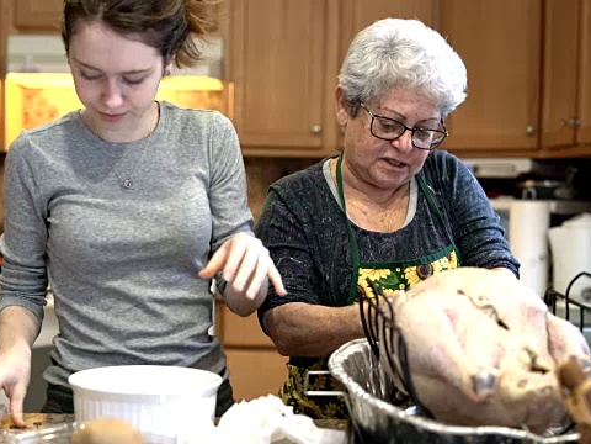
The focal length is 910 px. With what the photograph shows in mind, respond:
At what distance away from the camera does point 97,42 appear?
1097 mm

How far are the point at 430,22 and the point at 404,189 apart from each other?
2092mm

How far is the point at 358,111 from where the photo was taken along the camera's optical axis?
136 cm

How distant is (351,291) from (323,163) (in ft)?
0.76

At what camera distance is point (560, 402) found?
0.74 m

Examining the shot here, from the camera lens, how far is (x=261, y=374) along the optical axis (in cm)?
304

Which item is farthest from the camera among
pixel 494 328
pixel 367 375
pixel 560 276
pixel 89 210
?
pixel 560 276

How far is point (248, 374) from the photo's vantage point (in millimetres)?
3038

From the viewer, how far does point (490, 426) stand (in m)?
0.79

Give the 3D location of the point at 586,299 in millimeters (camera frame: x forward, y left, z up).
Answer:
(2703, -852, -225)

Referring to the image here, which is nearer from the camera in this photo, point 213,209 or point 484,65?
point 213,209

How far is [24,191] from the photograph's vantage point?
3.99 ft

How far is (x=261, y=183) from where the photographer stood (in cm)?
363

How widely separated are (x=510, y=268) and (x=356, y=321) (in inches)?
11.6

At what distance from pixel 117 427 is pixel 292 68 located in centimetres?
265

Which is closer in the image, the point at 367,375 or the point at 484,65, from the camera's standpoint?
the point at 367,375

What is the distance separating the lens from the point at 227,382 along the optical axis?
128 centimetres

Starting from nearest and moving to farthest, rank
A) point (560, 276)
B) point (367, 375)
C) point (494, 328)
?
1. point (494, 328)
2. point (367, 375)
3. point (560, 276)

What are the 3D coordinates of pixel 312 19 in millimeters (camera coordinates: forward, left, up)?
(3325, -60, 735)

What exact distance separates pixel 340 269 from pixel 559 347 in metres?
0.55

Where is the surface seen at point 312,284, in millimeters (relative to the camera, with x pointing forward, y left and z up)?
(1325, -24, -90)

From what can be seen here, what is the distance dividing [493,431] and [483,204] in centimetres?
75

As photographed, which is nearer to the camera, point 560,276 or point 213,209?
point 213,209
